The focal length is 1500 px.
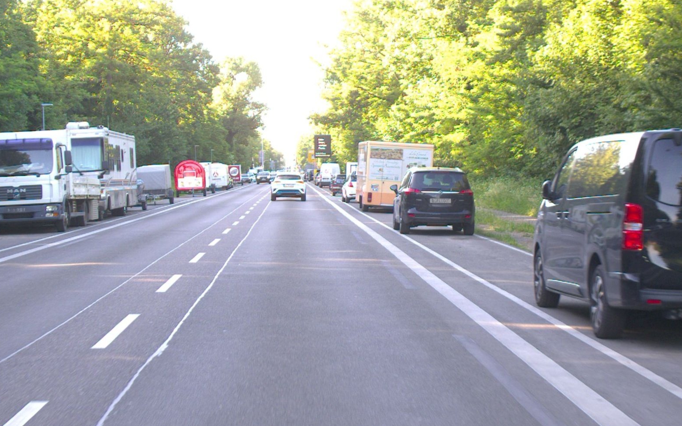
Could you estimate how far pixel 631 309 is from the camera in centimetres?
1296

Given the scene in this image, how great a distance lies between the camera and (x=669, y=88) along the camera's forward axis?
1385 inches

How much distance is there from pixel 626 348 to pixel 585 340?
59 centimetres

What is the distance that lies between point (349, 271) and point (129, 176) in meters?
31.4

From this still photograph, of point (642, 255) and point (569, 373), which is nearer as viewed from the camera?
point (569, 373)

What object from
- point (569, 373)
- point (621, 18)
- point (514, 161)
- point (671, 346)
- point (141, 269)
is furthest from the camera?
point (514, 161)

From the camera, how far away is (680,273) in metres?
12.8

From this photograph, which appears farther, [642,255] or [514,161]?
[514,161]

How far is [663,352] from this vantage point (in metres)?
13.0

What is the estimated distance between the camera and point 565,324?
49.9 feet

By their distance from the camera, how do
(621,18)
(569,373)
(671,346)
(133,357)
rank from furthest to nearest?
(621,18) > (671,346) > (133,357) > (569,373)

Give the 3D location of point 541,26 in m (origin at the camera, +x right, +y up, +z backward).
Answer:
(7.63, 7.05, -56.95)

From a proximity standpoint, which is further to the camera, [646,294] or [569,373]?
[646,294]

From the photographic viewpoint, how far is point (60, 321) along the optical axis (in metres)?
15.2

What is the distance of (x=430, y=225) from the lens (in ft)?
123

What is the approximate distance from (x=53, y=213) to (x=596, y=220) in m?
27.6

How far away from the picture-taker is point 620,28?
4821cm

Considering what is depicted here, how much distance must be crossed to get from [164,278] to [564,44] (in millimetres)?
31743

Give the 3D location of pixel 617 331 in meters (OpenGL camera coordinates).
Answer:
(2.49, -1.06, -13.53)

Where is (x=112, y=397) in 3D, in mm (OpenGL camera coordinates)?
(-1533, -1231, -10053)

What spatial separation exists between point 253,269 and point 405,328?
8.84m

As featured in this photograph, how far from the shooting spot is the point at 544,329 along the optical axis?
14762 mm

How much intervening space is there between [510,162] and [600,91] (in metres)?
28.5
